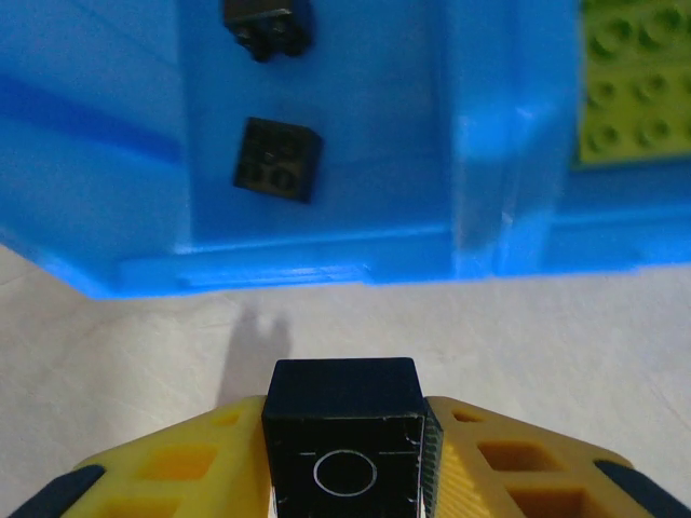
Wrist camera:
If the small black lego at (267,27) and the black cube at (343,420) were lined up directly in front of the lens without changing how far each is from it, which would stay fully visible, the small black lego at (267,27) or the black cube at (343,420)? the black cube
Suppose a laser rangefinder on the camera measures both. Which reflection returns later, the small black lego at (267,27) or the black cube at (343,420)? the small black lego
